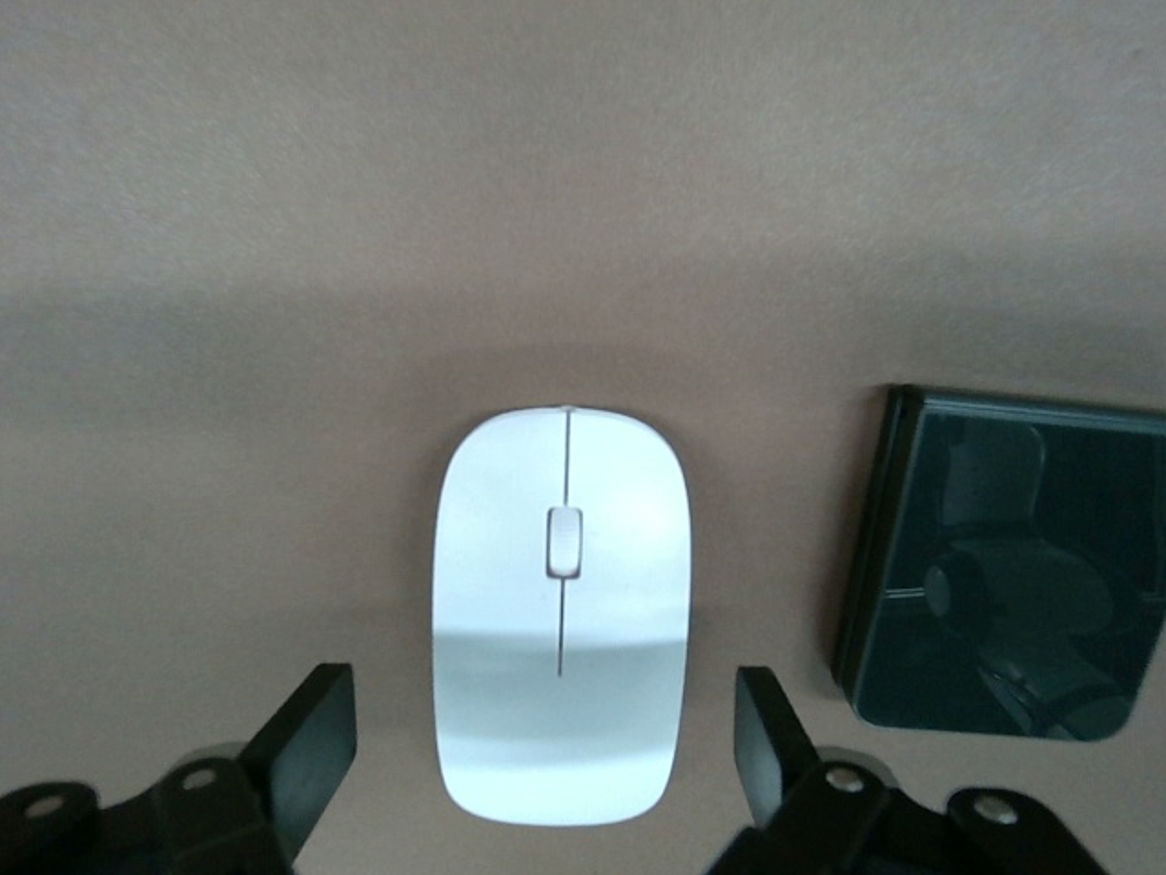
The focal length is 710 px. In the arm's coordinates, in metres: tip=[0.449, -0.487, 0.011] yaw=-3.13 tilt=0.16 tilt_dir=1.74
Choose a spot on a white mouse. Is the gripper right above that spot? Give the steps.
White mouse: at (562, 611)
Spot straight below the gripper: (544, 712)
Offset right in the picture: about 0.005 m
Offset up in the picture: about 0.029 m
Picture right, in the arm's axes = (cos(yaw), sin(yaw)) = (cos(-3.13), sin(-3.13)) = (-1.000, -0.012)
Picture up, in the arm's axes = (-sin(yaw), cos(yaw)) = (0.012, -1.000)
Move = offset right * picture right + offset up * picture up = 0.005 * (-1.000, -0.012) + 0.029 * (0.012, -1.000) = (-0.005, -0.029) m
New position = tip + move = (0.449, -0.487) + (-0.005, -0.029) = (0.444, -0.516) m
Distance to move = sqrt((-0.005)^2 + (-0.029)^2) = 0.029 m
Lined up (within 0.02 m)? 0.029 >= 0.02, so no
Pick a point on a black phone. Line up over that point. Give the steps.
Black phone: at (1001, 567)
Spot straight below the gripper: (544, 712)
Offset right in the picture: about 0.105 m
Offset up in the picture: about 0.033 m
Picture right, in the arm's axes = (cos(yaw), sin(yaw)) = (cos(-3.13), sin(-3.13)) = (-1.000, -0.012)
Picture up, in the arm's axes = (-sin(yaw), cos(yaw)) = (0.012, -1.000)
Move = offset right * picture right + offset up * picture up = 0.105 * (-1.000, -0.012) + 0.033 * (0.012, -1.000) = (-0.105, -0.034) m
New position = tip + move = (0.449, -0.487) + (-0.105, -0.034) = (0.344, -0.521) m
Distance to move = sqrt((-0.105)^2 + (-0.034)^2) = 0.110 m
Lined up before moving (within 0.02 m)? 0.110 >= 0.02, so no
